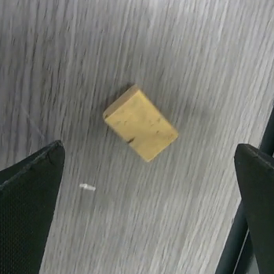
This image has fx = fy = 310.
The physical length of the tan eraser at (x=140, y=122) comes to roughly 3.4 centimeters.
The tan eraser at (x=140, y=122) appears at a camera distance of 14.8 centimeters.
A grasp on the tan eraser at (x=140, y=122) requires a jaw opening of about 2.2 centimeters.
